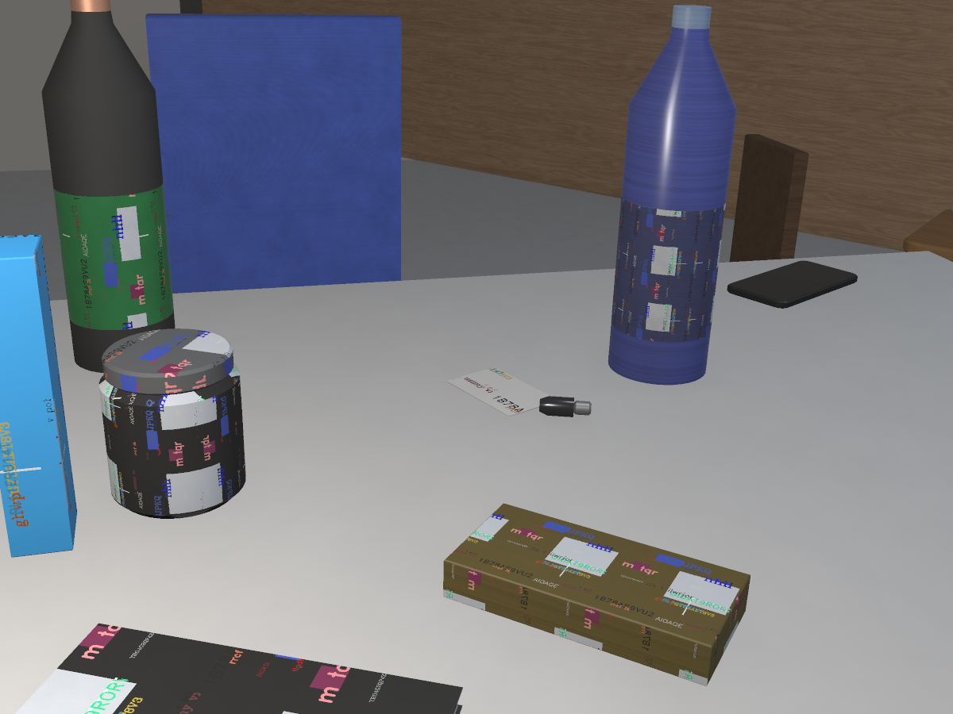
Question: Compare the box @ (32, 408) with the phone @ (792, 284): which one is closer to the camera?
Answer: the box

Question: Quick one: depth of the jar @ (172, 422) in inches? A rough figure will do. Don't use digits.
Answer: twenty-seven inches

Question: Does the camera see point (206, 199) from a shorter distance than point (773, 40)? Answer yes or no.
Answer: yes

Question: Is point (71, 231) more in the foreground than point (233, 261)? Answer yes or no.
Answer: yes

